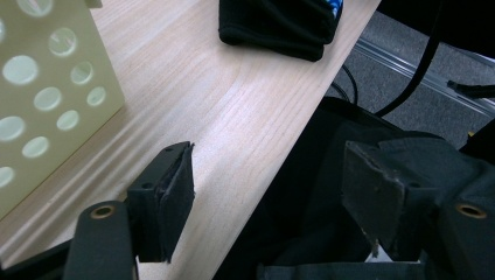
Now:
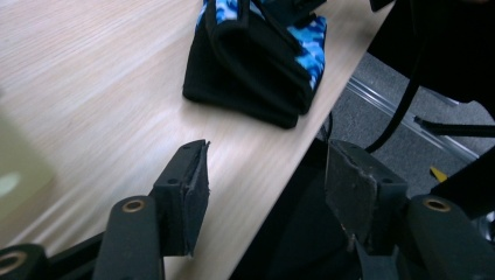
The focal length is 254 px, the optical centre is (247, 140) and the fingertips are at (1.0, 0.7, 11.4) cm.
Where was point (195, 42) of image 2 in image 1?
out of view
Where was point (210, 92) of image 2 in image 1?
[243, 31]
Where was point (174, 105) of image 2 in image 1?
[213, 47]
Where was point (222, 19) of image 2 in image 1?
out of view
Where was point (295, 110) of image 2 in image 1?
[321, 39]
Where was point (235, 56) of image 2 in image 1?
out of view
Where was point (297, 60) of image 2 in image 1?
out of view
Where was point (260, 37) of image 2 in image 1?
out of view
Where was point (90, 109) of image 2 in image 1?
[144, 53]
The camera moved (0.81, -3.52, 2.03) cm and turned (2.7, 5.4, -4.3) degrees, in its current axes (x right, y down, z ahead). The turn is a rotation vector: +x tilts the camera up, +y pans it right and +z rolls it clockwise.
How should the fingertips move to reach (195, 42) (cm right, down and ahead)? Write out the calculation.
Match in image 1: out of view, so can't triangulate
Estimated depth ≈ 15.6 cm
Right of the camera = (x − centre x) × depth / focal length = (195 − 247) × 15.6 / 254 = -3.2 cm
Down from the camera = (y − centre y) × depth / focal length = (42 − 140) × 15.6 / 254 = -6.0 cm
Offset = (right, down, depth) − fingertips = (-3.2, -6.0, 15.6) − (1.0, 0.7, 11.4) = (-4.2, -6.7, 4.2) cm
Would the fingertips close on that exact spot? no
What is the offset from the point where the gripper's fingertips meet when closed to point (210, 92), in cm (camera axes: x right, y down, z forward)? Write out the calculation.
Match in image 1: (243, 31)
Lens distortion: small
Without the rotation = (243, 31) rotated by (-2.7, -5.4, 4.3) degrees = (227, 44)
Shift in y = 44 − 92 = -48 px
Pixels from centre = 44 − 140 = -96 px
Depth = (focal length × move down − pixels from centre × move ahead) / shift = (254 × (-3.52) − (-96) × 2.03) / (-48) = (-894.08 − (-194.88)) / (-48) = -699.2 / (-48) = 14.6 cm
Right of the camera = (x − centre x) × depth / focal length = (210 − 247) × 14.6 / 254 = -2.1 cm
Down from the camera = (y − centre y) × depth / focal length = (92 − 140) × 14.6 / 254 = -2.8 cm
Offset = (right, down, depth) − fingertips = (-2.1, -2.8, 14.6) − (1.0, 0.7, 11.4) = (-3.1, -3.5, 3.2) cm
Would the fingertips close on that exact spot? no
